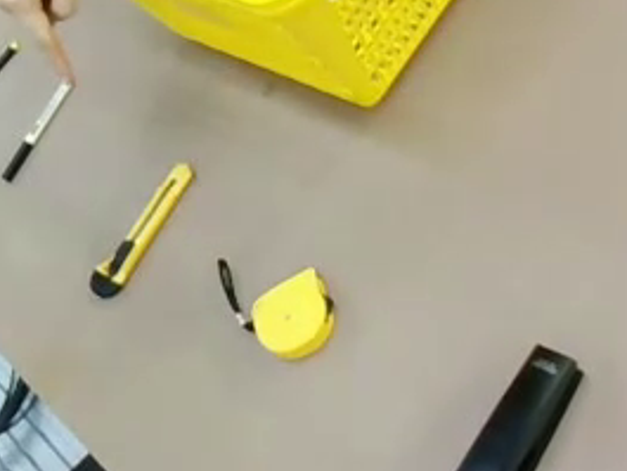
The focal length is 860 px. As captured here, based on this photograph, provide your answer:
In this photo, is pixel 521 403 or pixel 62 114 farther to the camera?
pixel 62 114

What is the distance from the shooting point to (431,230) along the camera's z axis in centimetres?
65.2

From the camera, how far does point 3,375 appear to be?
97.2 cm

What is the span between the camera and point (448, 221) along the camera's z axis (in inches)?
25.57

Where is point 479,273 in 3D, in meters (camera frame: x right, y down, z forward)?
(0.121, 0.027, 0.619)

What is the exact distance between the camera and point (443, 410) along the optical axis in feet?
1.910

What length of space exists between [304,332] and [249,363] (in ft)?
0.202

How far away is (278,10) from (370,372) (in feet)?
0.863

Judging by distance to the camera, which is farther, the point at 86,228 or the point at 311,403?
the point at 86,228

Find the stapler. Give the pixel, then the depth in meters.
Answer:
(521, 420), 0.517 meters

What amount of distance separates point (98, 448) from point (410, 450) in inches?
10.76

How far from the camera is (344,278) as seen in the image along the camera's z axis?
2.188 feet

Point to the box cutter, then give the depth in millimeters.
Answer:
(143, 233), 767 millimeters

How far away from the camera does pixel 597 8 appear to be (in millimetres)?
672

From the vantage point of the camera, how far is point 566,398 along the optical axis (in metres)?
0.526

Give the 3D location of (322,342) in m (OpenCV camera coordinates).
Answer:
(0.008, 0.080, 0.646)

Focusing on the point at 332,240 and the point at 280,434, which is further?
the point at 332,240

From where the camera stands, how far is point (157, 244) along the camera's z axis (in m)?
0.767

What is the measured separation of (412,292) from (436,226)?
0.055 metres
